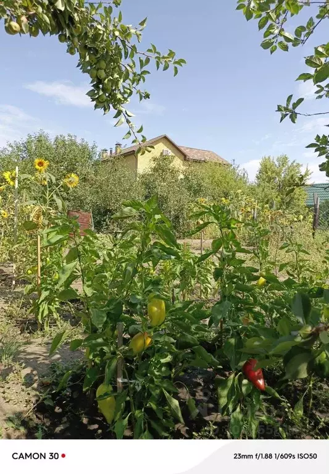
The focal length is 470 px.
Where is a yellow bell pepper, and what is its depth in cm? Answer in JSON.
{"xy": [106, 402], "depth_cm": 142.1}
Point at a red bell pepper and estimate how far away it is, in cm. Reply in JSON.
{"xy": [254, 374], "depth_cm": 141.2}
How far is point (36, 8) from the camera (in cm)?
135.0
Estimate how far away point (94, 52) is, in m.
1.483
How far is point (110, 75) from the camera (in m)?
1.511
